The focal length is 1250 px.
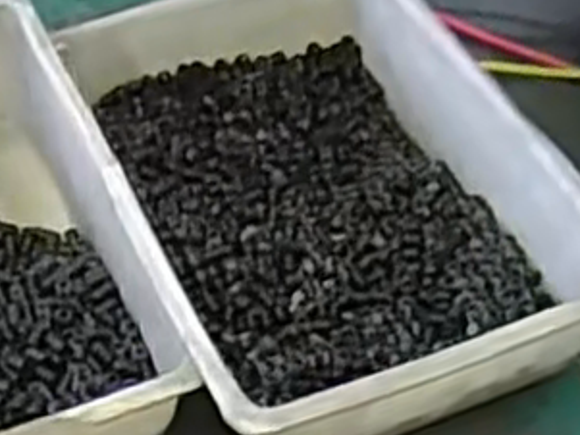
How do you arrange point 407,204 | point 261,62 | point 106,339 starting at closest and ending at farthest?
point 106,339 < point 407,204 < point 261,62

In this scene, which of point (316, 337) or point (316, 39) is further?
point (316, 39)

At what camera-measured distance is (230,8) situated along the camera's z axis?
0.487 meters

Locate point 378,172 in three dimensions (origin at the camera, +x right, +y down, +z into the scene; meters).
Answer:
(0.033, -0.017, 0.470)

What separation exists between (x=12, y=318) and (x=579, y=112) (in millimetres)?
237

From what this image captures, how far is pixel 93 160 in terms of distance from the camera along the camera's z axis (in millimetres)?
428

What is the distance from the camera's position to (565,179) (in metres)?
0.411

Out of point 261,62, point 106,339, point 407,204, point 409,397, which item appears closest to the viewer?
point 409,397

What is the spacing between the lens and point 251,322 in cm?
41.1

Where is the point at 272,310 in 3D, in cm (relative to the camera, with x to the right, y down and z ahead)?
(-0.6, 3.1, 41.4)

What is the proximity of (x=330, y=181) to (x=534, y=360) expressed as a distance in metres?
0.109

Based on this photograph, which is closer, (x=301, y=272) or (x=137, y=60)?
(x=301, y=272)

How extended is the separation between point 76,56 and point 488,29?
177 millimetres

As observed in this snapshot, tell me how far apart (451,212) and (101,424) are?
15.5cm

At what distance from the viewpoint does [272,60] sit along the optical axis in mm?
504

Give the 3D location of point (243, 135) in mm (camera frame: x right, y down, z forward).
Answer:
(-17, -31, 471)

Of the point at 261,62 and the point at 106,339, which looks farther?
the point at 261,62

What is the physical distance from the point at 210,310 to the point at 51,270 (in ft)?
0.221

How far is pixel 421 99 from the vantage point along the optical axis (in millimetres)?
482

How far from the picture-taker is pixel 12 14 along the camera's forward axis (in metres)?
0.468

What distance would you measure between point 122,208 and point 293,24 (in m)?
0.131

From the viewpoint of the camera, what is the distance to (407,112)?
1.599 feet

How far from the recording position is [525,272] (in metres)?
0.427
